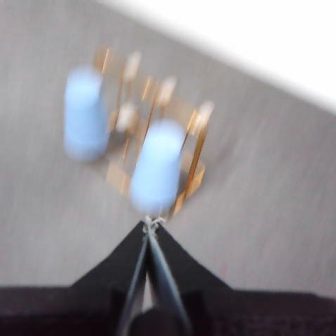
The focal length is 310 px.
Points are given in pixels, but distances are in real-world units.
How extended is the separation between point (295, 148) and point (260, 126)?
86 mm

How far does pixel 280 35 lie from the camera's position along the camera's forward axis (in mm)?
758

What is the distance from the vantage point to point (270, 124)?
0.732 metres

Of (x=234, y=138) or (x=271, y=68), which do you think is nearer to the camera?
(x=234, y=138)

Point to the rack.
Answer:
(191, 164)

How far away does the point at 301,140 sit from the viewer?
28.16 inches

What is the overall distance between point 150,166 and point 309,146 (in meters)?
0.414

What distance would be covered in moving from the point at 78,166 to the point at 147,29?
1.638 feet

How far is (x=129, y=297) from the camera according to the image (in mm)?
82

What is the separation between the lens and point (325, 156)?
2.278ft

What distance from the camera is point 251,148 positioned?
0.682 metres

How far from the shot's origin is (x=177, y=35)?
2.920 ft

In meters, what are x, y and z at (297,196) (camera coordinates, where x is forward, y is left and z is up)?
(0.620, -0.248, -0.054)

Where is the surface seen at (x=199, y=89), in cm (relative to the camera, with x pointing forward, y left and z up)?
(77.4, -7.7, 19.2)

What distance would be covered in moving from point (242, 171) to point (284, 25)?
36.4cm

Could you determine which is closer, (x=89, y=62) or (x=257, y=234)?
(x=257, y=234)

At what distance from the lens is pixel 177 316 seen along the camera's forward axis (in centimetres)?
7.7

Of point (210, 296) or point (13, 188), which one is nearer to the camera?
point (210, 296)
